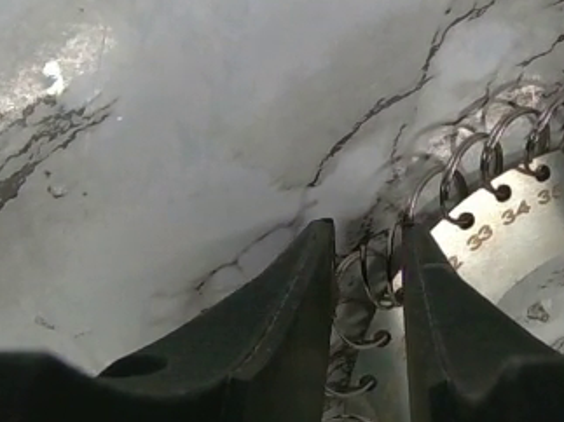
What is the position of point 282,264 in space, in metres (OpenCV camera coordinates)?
(0.000, 0.009, 0.118)

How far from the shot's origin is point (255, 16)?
14.6cm

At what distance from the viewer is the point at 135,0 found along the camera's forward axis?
0.466ft

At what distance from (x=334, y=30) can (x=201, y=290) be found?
0.066 meters

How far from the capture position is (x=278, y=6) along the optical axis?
0.477ft

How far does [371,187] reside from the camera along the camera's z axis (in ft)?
0.524

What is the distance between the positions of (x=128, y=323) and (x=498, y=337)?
0.327 feet

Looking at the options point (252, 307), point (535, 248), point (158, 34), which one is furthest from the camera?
point (535, 248)

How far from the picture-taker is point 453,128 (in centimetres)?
15.8

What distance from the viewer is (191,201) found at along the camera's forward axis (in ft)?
0.510

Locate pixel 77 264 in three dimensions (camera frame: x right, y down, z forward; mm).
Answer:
(-43, 11, 156)

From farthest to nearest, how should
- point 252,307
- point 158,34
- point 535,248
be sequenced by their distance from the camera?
point 535,248
point 158,34
point 252,307

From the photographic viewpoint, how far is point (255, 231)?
6.27 inches

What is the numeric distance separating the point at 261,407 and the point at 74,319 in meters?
0.097

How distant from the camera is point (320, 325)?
0.120 m

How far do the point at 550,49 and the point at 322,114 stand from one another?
58mm

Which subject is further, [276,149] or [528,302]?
[528,302]

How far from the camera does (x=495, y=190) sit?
6.31 inches

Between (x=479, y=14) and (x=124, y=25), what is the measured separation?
0.078 m

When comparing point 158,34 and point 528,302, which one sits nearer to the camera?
point 158,34

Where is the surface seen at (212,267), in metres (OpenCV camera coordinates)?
(-0.015, 0.012, 0.160)

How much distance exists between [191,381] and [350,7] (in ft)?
0.332

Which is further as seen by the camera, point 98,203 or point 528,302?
point 528,302
